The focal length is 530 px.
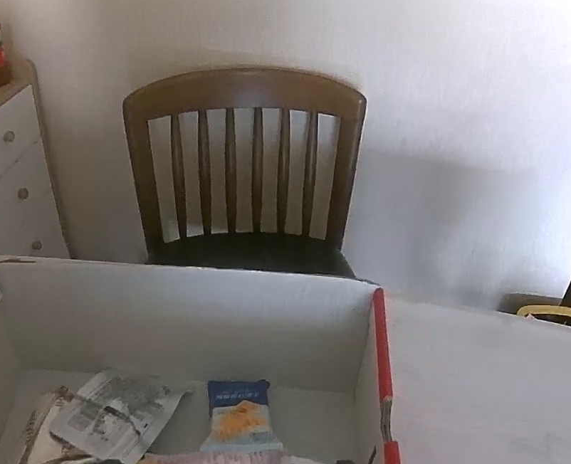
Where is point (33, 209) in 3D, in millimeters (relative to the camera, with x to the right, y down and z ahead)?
(-543, -67, 1067)

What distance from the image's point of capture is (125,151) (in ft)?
3.725

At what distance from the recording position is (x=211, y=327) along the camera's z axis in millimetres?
363

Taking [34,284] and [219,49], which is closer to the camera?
[34,284]

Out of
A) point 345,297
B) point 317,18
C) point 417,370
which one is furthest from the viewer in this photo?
point 317,18

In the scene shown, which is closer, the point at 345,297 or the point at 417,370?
the point at 345,297

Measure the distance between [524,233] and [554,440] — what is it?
2.923 ft

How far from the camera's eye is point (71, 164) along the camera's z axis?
1.156 m

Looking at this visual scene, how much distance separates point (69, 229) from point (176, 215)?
35.1 centimetres

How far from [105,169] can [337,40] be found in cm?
58.6

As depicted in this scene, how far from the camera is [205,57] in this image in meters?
1.011

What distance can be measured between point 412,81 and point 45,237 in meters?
0.866

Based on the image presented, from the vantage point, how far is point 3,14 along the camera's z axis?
3.124 ft

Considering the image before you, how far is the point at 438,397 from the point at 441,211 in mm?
818

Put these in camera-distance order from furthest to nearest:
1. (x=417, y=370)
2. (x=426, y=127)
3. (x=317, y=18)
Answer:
(x=426, y=127) > (x=317, y=18) > (x=417, y=370)

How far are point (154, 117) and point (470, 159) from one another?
649 mm

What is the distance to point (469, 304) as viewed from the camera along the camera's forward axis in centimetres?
129.8

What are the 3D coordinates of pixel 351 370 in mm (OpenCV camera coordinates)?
(50, 101, 380)

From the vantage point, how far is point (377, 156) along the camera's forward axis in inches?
43.56

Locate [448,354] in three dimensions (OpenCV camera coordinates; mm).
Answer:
(143, 101, 437)

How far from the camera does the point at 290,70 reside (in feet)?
3.246

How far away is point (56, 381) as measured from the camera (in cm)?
38.2
